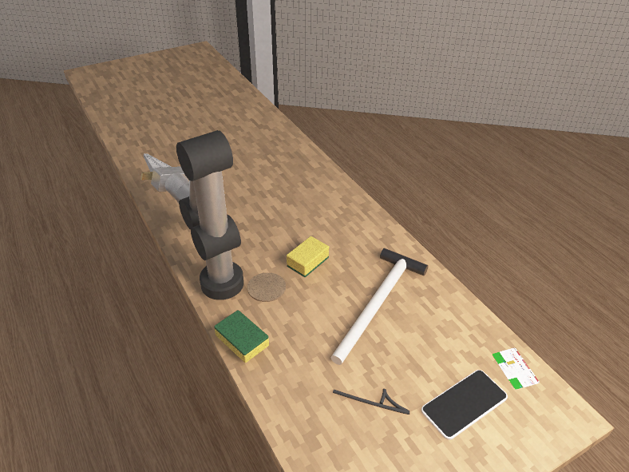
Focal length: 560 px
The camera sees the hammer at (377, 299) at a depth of 1.20 metres.
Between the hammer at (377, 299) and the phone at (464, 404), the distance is 0.28 metres.
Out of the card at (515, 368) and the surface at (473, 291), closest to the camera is the card at (515, 368).
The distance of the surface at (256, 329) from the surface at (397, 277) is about 0.34 metres.
